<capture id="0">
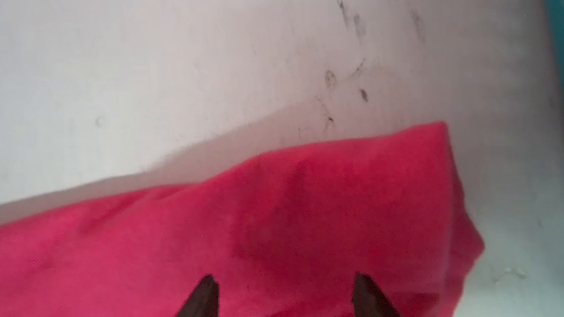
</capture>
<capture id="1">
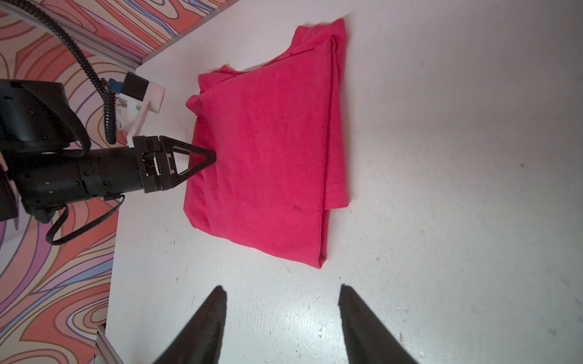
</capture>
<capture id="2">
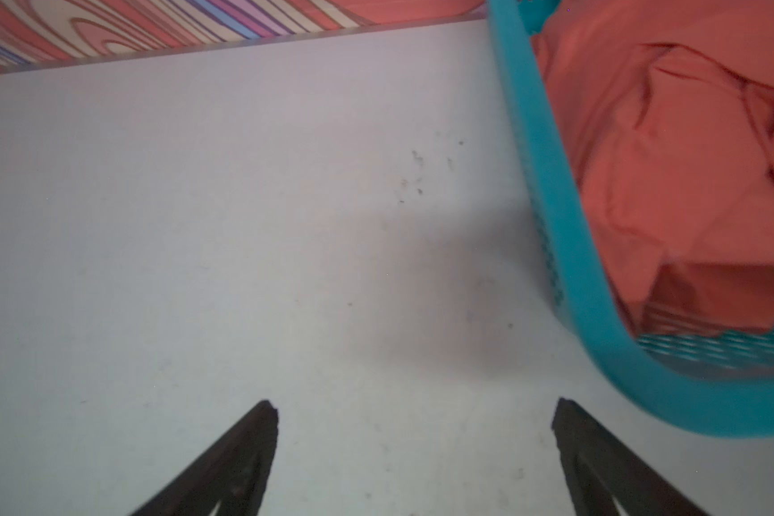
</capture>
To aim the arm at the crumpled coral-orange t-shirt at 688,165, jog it 13.8 cm to the right and 5.4 cm up.
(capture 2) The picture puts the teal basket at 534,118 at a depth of 12.3 cm.
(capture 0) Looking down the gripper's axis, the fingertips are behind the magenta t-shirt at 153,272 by 1.7 cm.
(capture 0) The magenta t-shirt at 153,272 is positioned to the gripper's left.
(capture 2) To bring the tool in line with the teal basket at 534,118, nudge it right.
